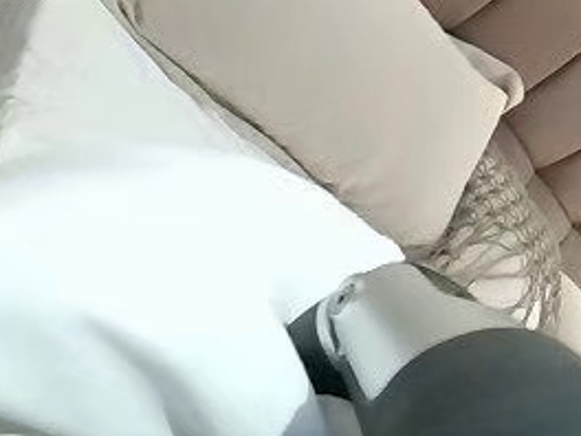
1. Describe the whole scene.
A grey and dark gripper reaches in from the lower right beside a large expanse of white fabric. Behind it is a smooth beige pillow or cushion, with an open, net-like fringe near its right side. A padded, brownish-pink surface with seams fills the upper right corner.
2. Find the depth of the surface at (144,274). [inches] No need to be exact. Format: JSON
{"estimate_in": 3}
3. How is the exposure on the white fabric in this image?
Very bright, nearly washed out
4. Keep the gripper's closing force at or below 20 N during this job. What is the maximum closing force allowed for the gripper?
The gripper's closing force may be at most 20 N.
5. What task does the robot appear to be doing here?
It seems to be handling the white bedding, perhaps to make or tidy a bed.
